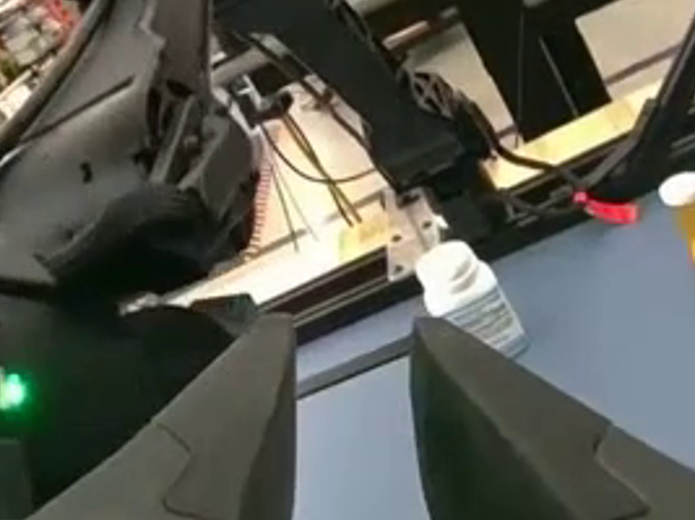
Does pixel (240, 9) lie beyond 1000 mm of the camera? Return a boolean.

false

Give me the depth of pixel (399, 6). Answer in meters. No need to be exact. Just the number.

1.03

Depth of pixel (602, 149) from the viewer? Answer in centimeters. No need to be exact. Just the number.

72

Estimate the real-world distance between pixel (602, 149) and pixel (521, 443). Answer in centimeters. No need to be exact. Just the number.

69

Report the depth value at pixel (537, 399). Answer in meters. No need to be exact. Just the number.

0.08

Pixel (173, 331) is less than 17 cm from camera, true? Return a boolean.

false

